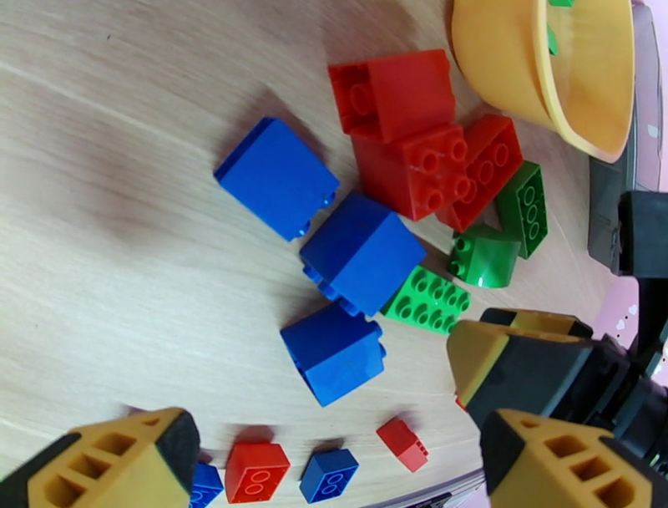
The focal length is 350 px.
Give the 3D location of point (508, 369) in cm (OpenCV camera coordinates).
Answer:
(6.8, 4.3, 12.2)

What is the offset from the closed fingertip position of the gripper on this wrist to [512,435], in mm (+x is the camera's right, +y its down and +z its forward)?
(42, -4, -18)

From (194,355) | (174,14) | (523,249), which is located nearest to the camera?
(174,14)

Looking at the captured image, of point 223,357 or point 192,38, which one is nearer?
point 192,38

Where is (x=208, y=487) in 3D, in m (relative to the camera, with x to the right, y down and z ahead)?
(-0.077, 0.135, 0.164)

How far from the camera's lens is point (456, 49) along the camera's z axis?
14.5cm

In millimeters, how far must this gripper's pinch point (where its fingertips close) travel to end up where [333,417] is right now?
147

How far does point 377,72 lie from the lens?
10.7 cm

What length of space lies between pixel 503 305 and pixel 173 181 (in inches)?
10.61

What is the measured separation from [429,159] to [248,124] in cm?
7.0

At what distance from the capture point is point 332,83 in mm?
132

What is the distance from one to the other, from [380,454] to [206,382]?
20.3 cm

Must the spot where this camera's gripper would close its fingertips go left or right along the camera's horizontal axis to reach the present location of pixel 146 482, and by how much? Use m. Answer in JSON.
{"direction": "left", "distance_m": 0.046}

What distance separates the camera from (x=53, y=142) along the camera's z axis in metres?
0.09

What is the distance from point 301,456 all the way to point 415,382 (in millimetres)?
104

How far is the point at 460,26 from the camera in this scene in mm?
133

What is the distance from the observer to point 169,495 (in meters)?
0.07

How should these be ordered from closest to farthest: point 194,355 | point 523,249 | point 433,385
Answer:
point 194,355 < point 523,249 < point 433,385

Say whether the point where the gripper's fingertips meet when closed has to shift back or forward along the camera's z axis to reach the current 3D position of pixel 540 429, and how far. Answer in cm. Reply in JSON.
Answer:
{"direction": "back", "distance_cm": 2.0}

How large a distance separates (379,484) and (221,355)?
11.01 inches

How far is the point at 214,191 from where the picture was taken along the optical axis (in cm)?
12.9

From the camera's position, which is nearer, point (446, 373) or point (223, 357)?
point (223, 357)

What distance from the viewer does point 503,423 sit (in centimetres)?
7.8

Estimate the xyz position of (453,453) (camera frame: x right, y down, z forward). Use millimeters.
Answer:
(157, 257, 398)

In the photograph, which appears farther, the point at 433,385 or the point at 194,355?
the point at 433,385

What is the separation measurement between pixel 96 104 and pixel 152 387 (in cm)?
13.2

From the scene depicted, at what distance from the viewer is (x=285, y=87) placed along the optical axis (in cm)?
12.5
